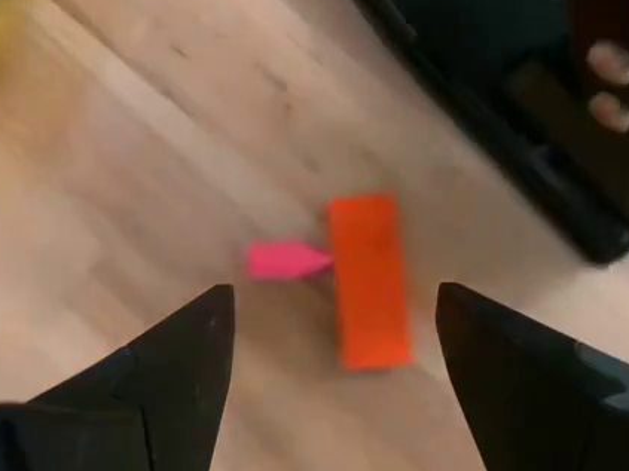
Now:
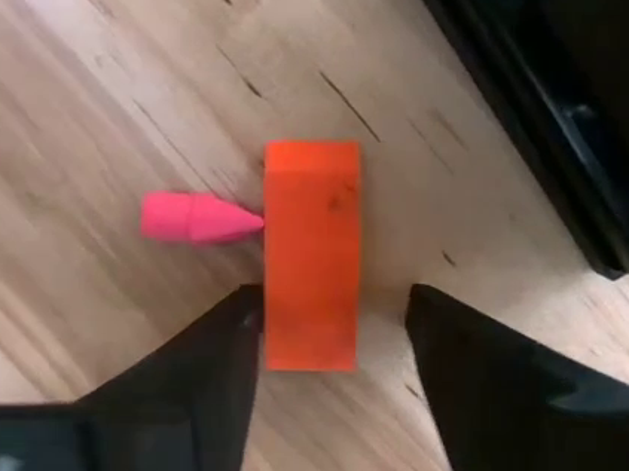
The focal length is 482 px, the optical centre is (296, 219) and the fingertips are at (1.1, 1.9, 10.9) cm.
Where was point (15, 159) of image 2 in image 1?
[149, 234]
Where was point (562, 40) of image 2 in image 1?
[522, 108]
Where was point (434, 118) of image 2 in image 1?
[447, 170]
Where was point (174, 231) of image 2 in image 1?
[272, 269]
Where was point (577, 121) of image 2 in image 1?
[544, 158]
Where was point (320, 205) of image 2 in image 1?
[372, 244]
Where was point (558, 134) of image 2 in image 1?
[533, 171]
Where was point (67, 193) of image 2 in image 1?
[189, 252]
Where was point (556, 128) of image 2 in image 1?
[532, 167]
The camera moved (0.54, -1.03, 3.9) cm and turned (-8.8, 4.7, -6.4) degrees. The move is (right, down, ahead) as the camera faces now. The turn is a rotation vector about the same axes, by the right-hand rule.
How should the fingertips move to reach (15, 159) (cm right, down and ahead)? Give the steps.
In image 1: (149, 234)
Lens distortion: small
With the camera's turn undone = (149, 234) rotated by (8.8, -4.7, 6.4) degrees = (106, 140)
Parallax in x = 106 - 15 = 91 px
Pixels from centre = 106 - 296 = -190 px
Depth = (focal length * move right - pixels from centre * move ahead) / parallax = (482 * 0.54 - (-190) * 3.9) / 91 = (260.28 - (-741)) / 91 = 1001.28 / 91 = 11.0 cm
Right of the camera = (x - centre x) * depth / focal length = (15 - 296) * 11.0 / 482 = -6.4 cm
Down from the camera = (y - centre y) * depth / focal length = (159 - 219) * 11.0 / 482 = -1.4 cm
From the fingertips = (right, down, depth) - fingertips = (-6.4, -1.4, 11.0) - (1.1, 1.9, 10.9) = (-7.5, -3.3, 0.1) cm
Between the fingers? no
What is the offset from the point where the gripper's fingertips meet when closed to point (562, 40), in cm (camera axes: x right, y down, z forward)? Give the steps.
In image 1: (522, 108)
Lens distortion: small
With the camera's turn undone = (522, 108) rotated by (8.8, -4.7, 6.4) degrees = (499, 57)
Parallax in x = 499 - 562 = -63 px
Pixels from centre = 499 - 296 = 203 px
Depth = (focal length * move right - pixels from centre * move ahead) / parallax = (482 * 0.54 - 203 * 3.9) / (-63) = (260.28 - 791.7) / (-63) = -531.42 / (-63) = 8.4 cm
Right of the camera = (x - centre x) * depth / focal length = (562 - 296) * 8.4 / 482 = 4.6 cm
Down from the camera = (y - centre y) * depth / focal length = (40 - 219) * 8.4 / 482 = -3.1 cm
From the fingertips = (right, down, depth) - fingertips = (4.6, -3.1, 8.4) - (1.1, 1.9, 10.9) = (3.5, -5.0, -2.5) cm
Between the fingers? no
